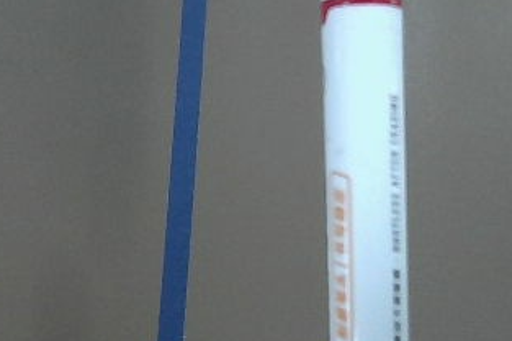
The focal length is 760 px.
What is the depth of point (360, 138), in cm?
13.3
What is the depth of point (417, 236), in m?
0.330
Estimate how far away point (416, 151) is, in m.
0.336
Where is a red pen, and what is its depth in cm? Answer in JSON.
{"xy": [363, 282], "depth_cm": 13.4}
